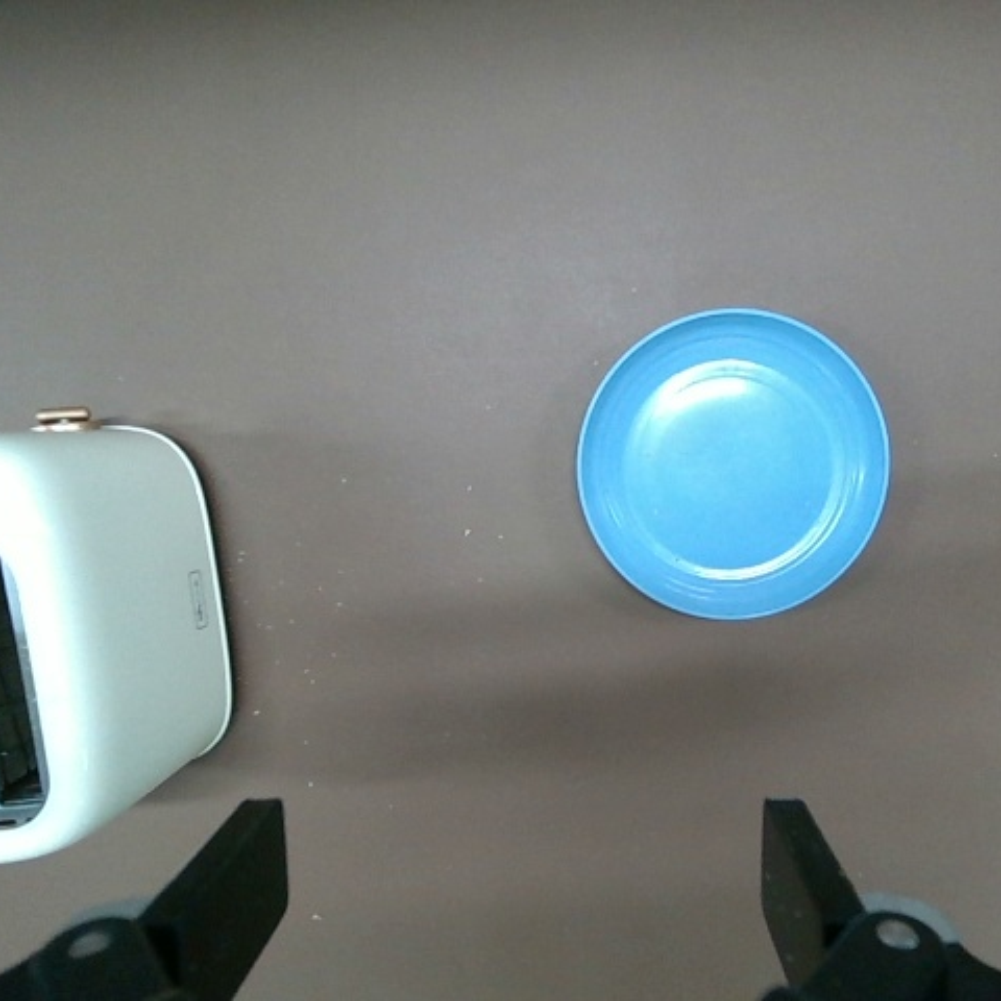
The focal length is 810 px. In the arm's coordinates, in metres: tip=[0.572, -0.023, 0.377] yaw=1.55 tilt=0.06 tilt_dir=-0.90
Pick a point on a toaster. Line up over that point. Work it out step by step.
Toaster: at (59, 547)
Spot straight below the gripper: (590, 534)
Gap right in the picture ≈ -0.260 m
Gap up in the picture ≈ 0.018 m
Picture right, in the arm's axes = (cos(yaw), sin(yaw)) = (cos(1.55), sin(1.55)) = (0.021, 1.000)
Picture up, in the arm's axes = (-sin(yaw), cos(yaw)) = (-1.000, 0.021)
Move = gap right × picture right + gap up × picture up = -0.260 × (0.021, 1.000) + 0.018 × (-1.000, 0.021) = (-0.023, -0.260) m
New position = tip + move = (0.572, -0.023) + (-0.023, -0.260) = (0.549, -0.283) m
Length of the move = √((-0.023)² + (-0.260)²) = 0.261 m
Lined up before the move (within 0.02 m)? 0.261 ≥ 0.02, so no
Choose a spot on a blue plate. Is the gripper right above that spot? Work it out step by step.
Blue plate: at (735, 453)
Spot straight below the gripper: (590, 534)
Gap right in the picture ≈ 0.096 m
Gap up in the picture ≈ 0.049 m
Picture right, in the arm's axes = (cos(yaw), sin(yaw)) = (cos(1.55), sin(1.55)) = (0.021, 1.000)
Picture up, in the arm's axes = (-sin(yaw), cos(yaw)) = (-1.000, 0.021)
Move = gap right × picture right + gap up × picture up = 0.096 × (0.021, 1.000) + 0.049 × (-1.000, 0.021) = (-0.047, 0.097) m
New position = tip + move = (0.572, -0.023) + (-0.047, 0.097) = (0.525, 0.074) m
Length of the move = √((-0.047)² + 0.097²) = 0.108 m
Lined up (within 0.02 m)? 0.108 ≥ 0.02, so no
